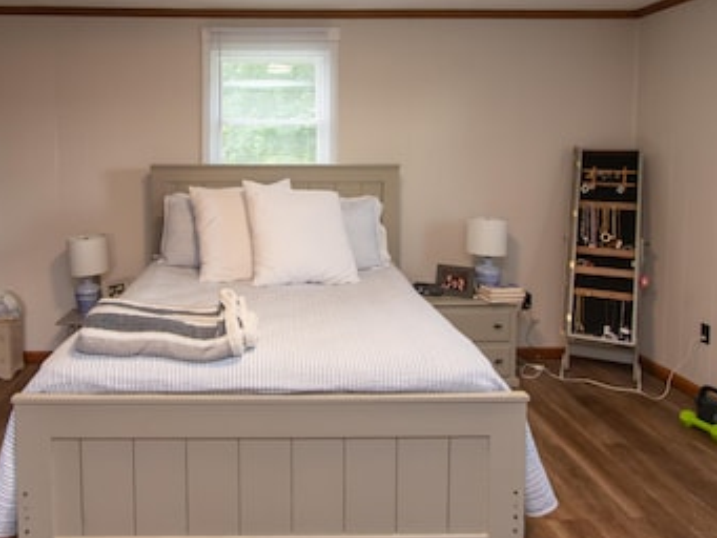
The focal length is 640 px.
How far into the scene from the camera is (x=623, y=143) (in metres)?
4.19

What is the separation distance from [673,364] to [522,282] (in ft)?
3.05

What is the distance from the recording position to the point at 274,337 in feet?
6.84

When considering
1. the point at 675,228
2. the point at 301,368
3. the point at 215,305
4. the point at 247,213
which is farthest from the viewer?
the point at 675,228

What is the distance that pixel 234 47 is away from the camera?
12.3 feet

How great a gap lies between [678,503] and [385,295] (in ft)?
4.42

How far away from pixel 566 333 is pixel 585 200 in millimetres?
812

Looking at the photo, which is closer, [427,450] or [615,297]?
[427,450]

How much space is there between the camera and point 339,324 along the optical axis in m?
2.27

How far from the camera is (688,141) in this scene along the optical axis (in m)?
3.68

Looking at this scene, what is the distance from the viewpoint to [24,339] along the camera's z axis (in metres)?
3.83

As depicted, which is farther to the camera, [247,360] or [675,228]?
[675,228]

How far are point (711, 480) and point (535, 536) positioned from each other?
93 cm

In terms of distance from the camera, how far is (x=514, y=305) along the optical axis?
3682 mm

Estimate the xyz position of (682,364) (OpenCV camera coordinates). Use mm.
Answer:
(1785, 515, 3837)

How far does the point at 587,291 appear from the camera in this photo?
4.01 meters

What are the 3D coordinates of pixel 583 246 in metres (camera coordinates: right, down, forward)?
(1.34, -0.15, 4.02)

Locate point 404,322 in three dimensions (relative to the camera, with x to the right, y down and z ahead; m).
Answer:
(0.15, 0.18, 2.33)

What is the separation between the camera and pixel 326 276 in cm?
304

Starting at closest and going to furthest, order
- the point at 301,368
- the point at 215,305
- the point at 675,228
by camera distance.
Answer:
the point at 301,368 < the point at 215,305 < the point at 675,228

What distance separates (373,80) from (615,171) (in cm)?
155

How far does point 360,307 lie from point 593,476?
122 cm

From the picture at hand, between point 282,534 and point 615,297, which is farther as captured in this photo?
point 615,297
